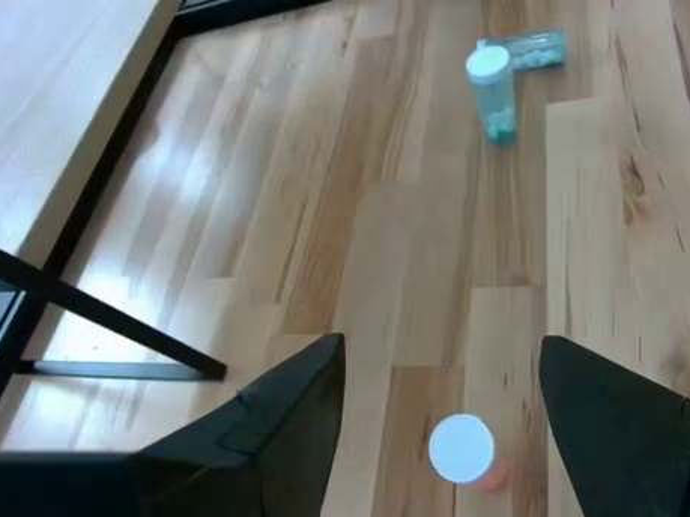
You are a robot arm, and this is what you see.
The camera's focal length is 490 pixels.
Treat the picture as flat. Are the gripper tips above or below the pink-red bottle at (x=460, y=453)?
above
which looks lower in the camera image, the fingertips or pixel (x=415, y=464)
pixel (x=415, y=464)
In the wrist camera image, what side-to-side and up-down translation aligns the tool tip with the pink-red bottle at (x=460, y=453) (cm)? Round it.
right by 1cm, then down by 8cm
